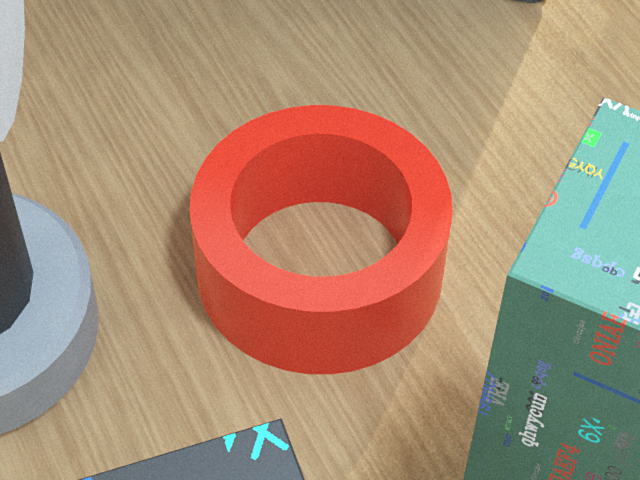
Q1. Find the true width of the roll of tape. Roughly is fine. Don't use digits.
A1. Four inches

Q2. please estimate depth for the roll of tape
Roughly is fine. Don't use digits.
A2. Twenty-four inches

